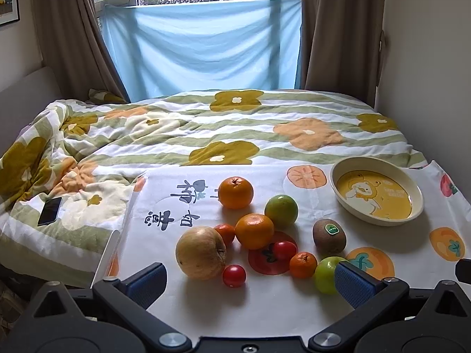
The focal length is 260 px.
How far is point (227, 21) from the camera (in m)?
1.352
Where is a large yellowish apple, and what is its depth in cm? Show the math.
Pixel: (201, 247)
Edges: (200, 226), (200, 279)
Size in pixels = 279 − 226 = 53 px
Real size ≈ 7.0 cm
Distance from the camera = focal length × real size ÷ size in pixels = 260 × 7.0 ÷ 53 = 34.3 cm
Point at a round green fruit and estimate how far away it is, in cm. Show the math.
Pixel: (281, 209)
Edges: (270, 198), (294, 222)
Size in pixels = √((294 − 270)² + (222 − 198)²) = 34 px
Real size ≈ 5.3 cm
Distance from the camera = focal length × real size ÷ size in pixels = 260 × 5.3 ÷ 34 = 40.5 cm
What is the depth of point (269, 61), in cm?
156.2
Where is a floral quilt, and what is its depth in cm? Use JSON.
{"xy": [80, 152], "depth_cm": 96.8}
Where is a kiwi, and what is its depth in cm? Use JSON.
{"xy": [329, 244], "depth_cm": 36.7}
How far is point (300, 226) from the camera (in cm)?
43.2
